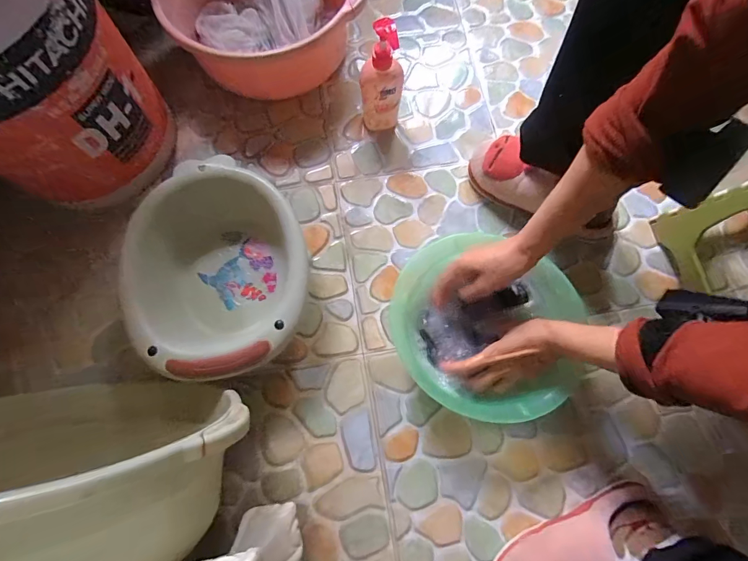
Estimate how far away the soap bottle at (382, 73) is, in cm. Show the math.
Endpoints: (382, 17), (382, 130)
Physical size ≈ 17.8 cm
Size in the image = 130 - 17 = 113 px
Focal length ≈ 370 px
Distance from the camera = focal length · physical size / size in the image = 370 · 17.8 / 113 = 58.3 cm
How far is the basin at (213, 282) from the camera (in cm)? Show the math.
Endpoints: (215, 155), (215, 380)
Physical size ≈ 32.7 cm
Size in the image = 380 - 155 = 225 px
Distance from the camera = focal length · physical size / size in the image = 370 · 32.7 / 225 = 53.8 cm
